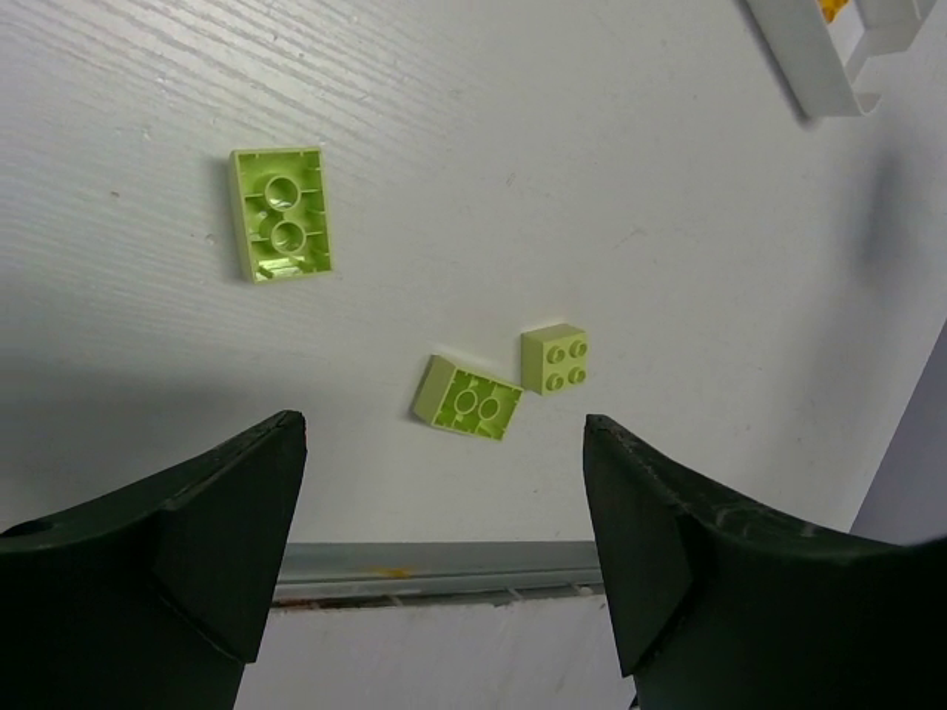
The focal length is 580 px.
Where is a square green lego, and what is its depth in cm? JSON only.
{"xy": [277, 198], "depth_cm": 21.2}
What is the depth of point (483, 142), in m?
0.27
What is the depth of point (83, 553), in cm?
6.4
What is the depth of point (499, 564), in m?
0.38
